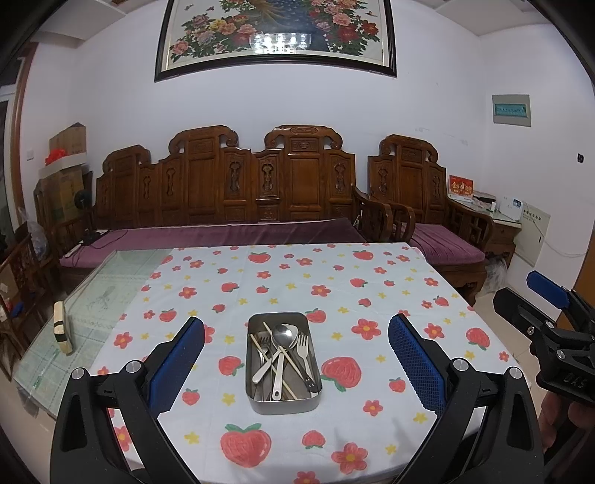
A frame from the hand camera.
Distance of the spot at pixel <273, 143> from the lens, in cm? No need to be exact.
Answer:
~140 cm.
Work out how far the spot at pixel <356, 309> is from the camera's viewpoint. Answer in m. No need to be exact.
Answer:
~0.56 m.
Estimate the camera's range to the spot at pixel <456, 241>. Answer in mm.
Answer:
~1211 mm.
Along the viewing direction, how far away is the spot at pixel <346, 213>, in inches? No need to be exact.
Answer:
~60 in.
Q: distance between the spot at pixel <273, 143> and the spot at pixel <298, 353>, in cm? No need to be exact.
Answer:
~136 cm.
